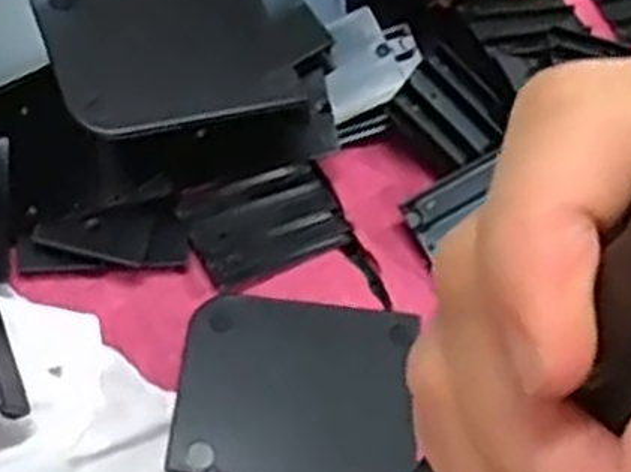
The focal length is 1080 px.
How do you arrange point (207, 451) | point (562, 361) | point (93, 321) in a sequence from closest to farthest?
point (562, 361) → point (207, 451) → point (93, 321)

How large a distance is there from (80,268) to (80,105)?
0.181 feet

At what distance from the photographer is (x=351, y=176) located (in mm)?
384

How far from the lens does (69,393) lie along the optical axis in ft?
1.05

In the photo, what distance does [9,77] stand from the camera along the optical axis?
364 mm

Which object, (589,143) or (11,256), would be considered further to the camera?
(11,256)

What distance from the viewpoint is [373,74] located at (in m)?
0.38

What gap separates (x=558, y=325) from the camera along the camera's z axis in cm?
14.0

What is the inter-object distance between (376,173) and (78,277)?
0.11m

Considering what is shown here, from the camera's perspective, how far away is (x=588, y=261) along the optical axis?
0.463ft

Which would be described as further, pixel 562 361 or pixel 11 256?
pixel 11 256

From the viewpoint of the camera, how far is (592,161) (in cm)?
14.2

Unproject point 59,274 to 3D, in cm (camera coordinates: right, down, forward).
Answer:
(-8.2, 1.3, 34.1)

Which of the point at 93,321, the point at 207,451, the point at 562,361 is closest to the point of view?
the point at 562,361

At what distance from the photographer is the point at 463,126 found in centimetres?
38.4

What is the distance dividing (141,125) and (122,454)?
98mm

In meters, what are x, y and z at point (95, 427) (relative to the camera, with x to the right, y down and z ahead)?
(-0.065, 0.057, 0.316)

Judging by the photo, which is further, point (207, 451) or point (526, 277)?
point (207, 451)

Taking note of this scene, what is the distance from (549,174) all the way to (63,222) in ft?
0.74

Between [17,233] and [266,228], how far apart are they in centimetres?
8.3

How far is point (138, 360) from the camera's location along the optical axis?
33.4 cm

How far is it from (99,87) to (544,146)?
0.20m

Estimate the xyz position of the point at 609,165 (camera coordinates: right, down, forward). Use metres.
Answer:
(0.037, -0.009, 0.143)
